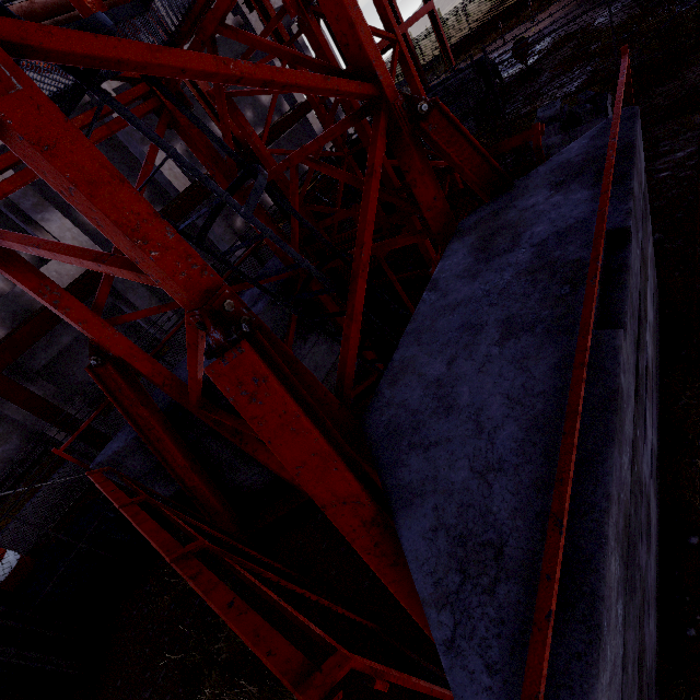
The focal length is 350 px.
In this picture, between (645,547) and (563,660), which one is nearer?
(563,660)

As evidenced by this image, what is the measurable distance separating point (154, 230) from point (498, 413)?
1.79 m

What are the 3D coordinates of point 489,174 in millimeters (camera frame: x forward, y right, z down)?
(3264, 1300, -1637)

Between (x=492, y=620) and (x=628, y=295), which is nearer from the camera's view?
(x=492, y=620)

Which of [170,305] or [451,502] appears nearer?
[451,502]

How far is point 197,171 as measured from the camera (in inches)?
72.5

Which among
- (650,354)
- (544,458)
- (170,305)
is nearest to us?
(544,458)

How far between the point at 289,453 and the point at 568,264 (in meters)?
2.00

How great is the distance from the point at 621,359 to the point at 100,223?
2346 mm

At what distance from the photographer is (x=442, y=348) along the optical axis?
2.28 meters

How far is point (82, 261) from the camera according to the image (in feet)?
6.56

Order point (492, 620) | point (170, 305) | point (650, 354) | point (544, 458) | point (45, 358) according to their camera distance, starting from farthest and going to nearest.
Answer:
1. point (45, 358)
2. point (170, 305)
3. point (650, 354)
4. point (544, 458)
5. point (492, 620)

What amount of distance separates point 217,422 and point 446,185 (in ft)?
22.8

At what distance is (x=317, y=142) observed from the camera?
11.0ft

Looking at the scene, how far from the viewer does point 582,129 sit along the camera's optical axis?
6.15 metres

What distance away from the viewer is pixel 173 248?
5.07 feet

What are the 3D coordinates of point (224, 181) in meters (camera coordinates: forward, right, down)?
(4.25, -1.52, -2.05)

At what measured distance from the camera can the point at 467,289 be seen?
8.39ft

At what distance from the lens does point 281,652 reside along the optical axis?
55.9 inches

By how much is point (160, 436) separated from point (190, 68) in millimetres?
3607

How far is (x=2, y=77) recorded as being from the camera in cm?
116

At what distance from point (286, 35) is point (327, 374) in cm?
1164

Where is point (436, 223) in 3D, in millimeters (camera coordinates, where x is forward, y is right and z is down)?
(3408, 847, -1230)
